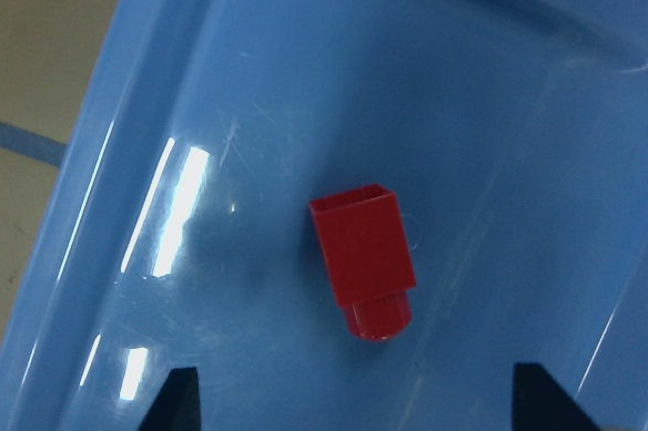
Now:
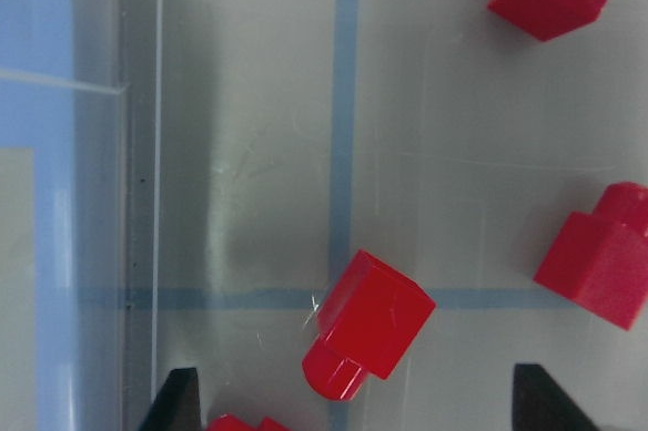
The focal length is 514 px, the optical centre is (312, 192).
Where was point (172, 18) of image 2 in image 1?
out of view
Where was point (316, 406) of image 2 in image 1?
out of view
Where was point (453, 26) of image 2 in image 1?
out of view
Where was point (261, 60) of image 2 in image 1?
out of view
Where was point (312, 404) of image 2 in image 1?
out of view
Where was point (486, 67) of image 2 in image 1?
out of view
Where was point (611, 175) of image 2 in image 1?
out of view
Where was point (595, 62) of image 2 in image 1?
out of view
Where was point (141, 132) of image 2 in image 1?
out of view
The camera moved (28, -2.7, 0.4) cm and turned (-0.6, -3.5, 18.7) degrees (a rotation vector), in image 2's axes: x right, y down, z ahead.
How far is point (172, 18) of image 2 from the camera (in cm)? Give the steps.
Same point in image 1: out of view, so can't triangulate
Depth: about 21.7 cm
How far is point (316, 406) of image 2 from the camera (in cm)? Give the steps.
Same point in image 1: out of view, so can't triangulate
Depth: about 24.0 cm
